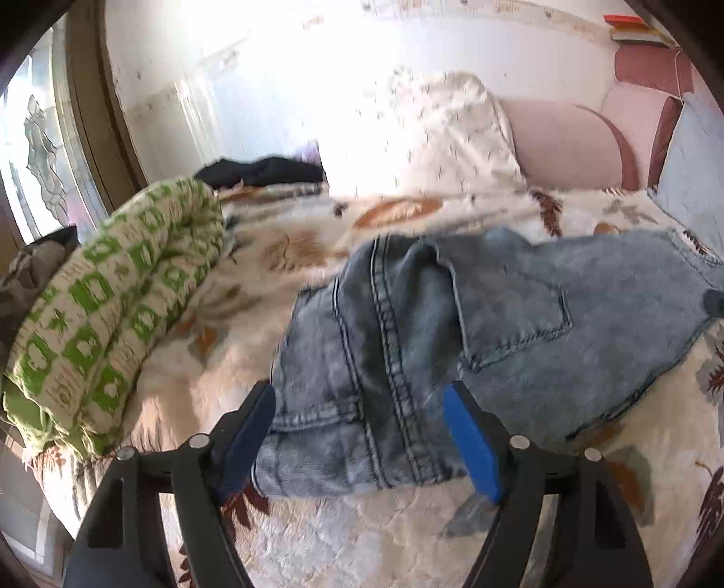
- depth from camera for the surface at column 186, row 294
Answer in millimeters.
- 331 mm.
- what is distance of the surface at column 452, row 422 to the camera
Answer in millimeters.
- 95 mm.
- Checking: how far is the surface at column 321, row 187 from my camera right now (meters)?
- 0.532 m.
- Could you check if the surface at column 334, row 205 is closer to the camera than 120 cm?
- Yes.
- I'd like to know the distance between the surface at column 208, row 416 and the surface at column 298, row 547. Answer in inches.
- 4.8 in.
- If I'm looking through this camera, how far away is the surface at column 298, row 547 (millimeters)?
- 112 mm.
